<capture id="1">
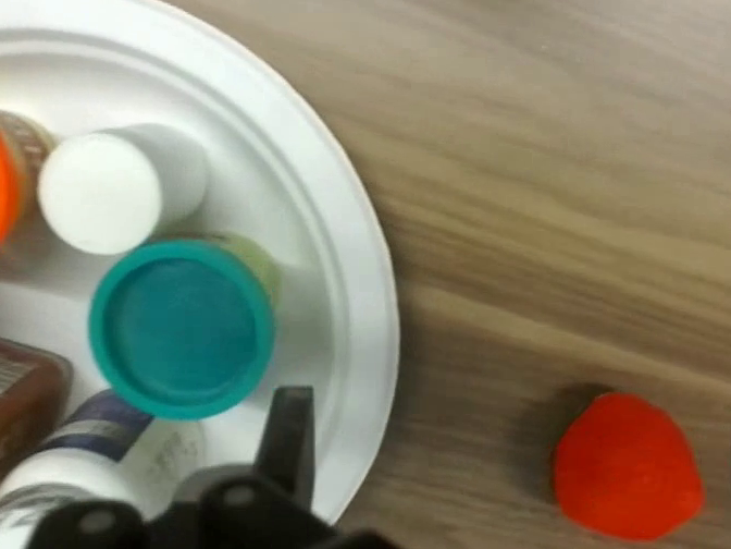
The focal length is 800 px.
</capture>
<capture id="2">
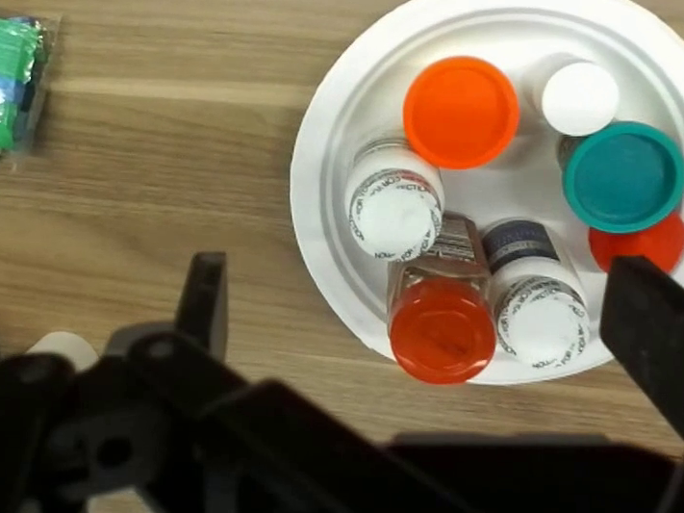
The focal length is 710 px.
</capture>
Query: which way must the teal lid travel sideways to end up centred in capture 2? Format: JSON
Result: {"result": "left"}
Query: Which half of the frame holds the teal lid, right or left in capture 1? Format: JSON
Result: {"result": "left"}
